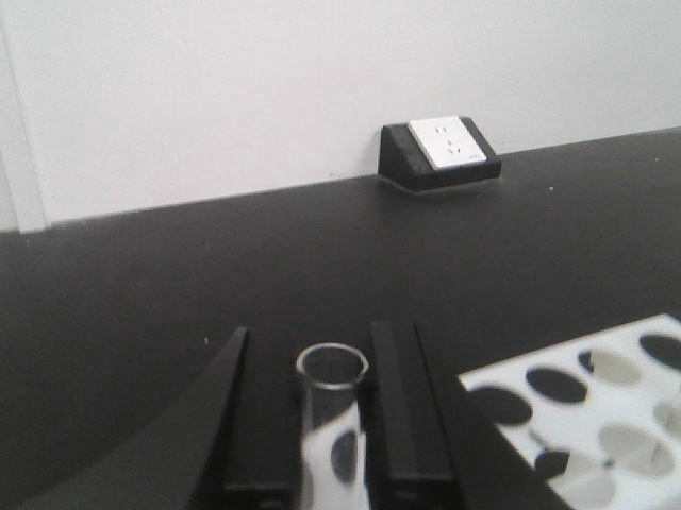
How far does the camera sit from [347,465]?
0.11 m

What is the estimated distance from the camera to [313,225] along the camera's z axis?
57.9cm

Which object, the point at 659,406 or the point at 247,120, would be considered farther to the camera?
the point at 247,120

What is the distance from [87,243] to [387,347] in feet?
1.59

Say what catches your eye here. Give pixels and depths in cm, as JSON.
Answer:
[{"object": "test tube", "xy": [331, 426], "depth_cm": 10.5}]

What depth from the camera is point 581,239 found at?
0.55 meters

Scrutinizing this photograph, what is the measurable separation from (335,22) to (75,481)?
0.64 m

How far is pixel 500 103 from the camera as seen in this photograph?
807mm

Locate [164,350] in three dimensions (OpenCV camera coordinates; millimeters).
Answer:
(-116, 83, 373)

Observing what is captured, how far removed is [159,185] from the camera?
612 millimetres

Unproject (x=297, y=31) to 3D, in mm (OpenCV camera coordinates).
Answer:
(-37, -236, 617)

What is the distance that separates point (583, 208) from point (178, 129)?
486mm

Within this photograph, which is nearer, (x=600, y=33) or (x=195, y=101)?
(x=195, y=101)

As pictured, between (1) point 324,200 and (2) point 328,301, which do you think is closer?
(2) point 328,301

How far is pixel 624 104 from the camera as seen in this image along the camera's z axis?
0.94 metres

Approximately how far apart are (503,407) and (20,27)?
529 millimetres

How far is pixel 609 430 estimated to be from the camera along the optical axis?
18.3 centimetres

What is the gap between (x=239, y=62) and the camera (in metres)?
0.60
